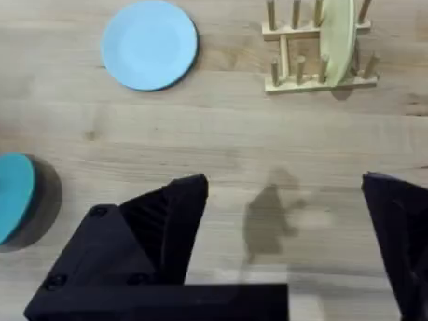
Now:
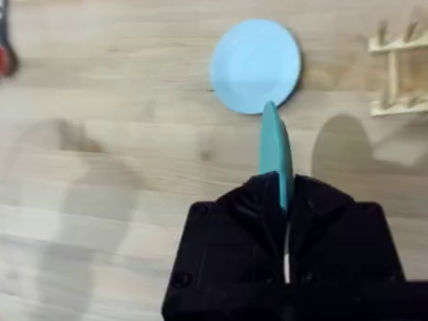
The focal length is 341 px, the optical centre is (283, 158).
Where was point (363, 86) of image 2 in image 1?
[257, 66]
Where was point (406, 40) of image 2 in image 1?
[293, 27]
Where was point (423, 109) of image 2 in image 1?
[310, 86]
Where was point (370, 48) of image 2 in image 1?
[262, 32]
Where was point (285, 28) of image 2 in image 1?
[184, 11]
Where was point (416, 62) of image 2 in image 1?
[305, 47]
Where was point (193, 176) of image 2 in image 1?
[73, 158]
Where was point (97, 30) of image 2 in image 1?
out of view
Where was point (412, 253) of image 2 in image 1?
[305, 224]
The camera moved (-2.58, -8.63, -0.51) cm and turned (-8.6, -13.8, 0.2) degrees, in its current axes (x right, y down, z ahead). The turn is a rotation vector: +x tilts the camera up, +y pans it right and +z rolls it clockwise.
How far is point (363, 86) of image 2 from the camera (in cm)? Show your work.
In image 1: (257, 66)
Lens distortion: small
Corrected for the turn = (257, 66) rotated by (8.6, 13.8, -0.2) degrees = (340, 7)
Disparity in y = 7 - 86 = -79 px
Pixels from centre = 7 - 158 = -151 px
Depth = (focal length * move down - pixels from centre * move ahead) / disparity = (341 * (-8.63) - (-151) * (-0.51)) / (-79) = (-2942.83 - 77.01) / (-79) = -3019.84 / (-79) = 38.2 cm
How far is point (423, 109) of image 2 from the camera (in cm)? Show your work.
In image 1: (310, 86)
Lens distortion: small
Corrected for the turn = (310, 86) rotated by (8.6, 13.8, -0.2) degrees = (399, 25)
Disparity in y = 25 - 109 = -84 px
Pixels from centre = 25 - 158 = -133 px
Depth = (focal length * move down - pixels from centre * move ahead) / disparity = (341 * (-8.63) - (-133) * (-0.51)) / (-84) = (-2942.83 - 67.83) / (-84) = -3010.66 / (-84) = 35.8 cm
